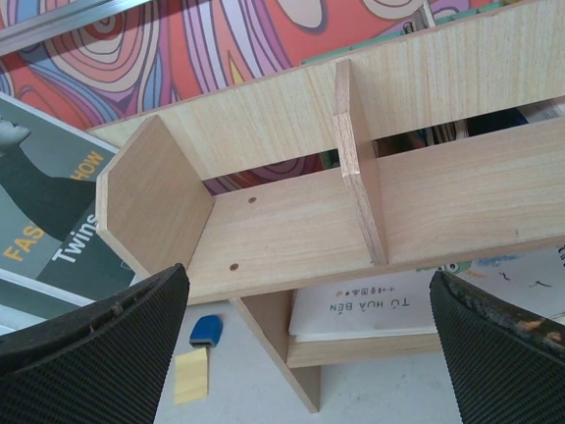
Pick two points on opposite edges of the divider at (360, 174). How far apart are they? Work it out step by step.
True size ≈ 16.6 cm
Edges: (343, 61), (374, 264)
Size in pixels = sqrt((374 - 343)^2 + (264 - 61)^2) = 205 px
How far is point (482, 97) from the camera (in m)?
0.340
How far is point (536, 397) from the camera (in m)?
0.080
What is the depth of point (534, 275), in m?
0.368
